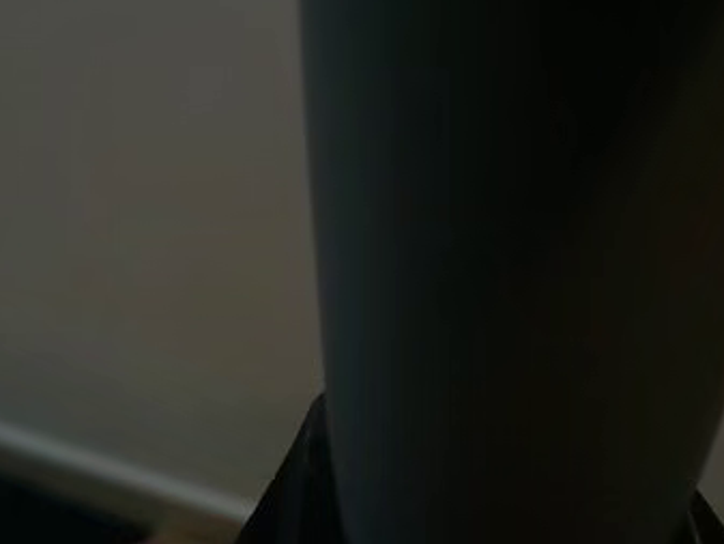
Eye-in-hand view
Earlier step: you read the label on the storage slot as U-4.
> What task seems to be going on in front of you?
Gripping or handling a dark object
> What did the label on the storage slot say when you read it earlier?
U-4
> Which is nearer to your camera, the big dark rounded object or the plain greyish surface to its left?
The big dark rounded object
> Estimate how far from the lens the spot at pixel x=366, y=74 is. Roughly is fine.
2 in
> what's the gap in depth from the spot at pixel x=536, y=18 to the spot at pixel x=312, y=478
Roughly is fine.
1 in
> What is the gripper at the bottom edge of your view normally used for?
It is used for grasping and holding objects.
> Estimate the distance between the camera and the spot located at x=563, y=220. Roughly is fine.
2 in
